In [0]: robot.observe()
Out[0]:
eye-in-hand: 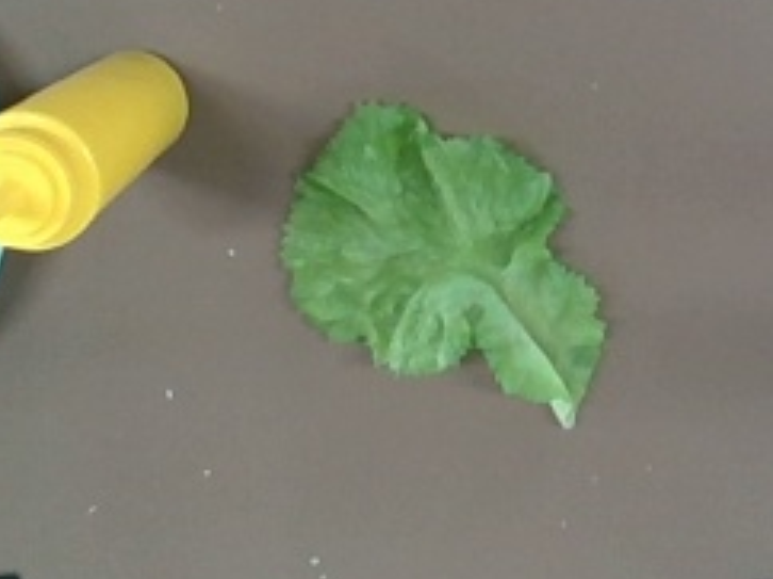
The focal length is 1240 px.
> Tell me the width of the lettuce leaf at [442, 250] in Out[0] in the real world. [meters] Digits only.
0.149
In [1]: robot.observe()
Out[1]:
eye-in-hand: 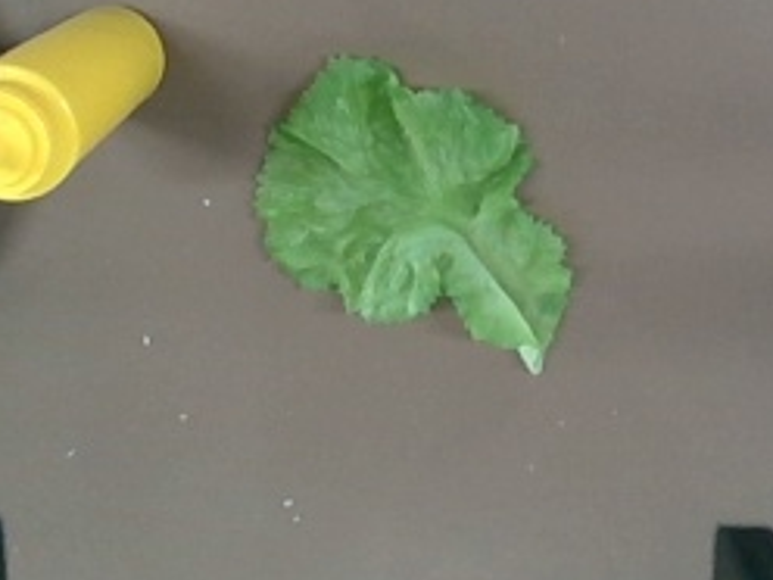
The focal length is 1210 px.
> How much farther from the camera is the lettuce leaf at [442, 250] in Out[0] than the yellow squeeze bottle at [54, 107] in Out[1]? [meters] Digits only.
0.140
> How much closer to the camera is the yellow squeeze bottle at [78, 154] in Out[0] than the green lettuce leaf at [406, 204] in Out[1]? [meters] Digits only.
0.139
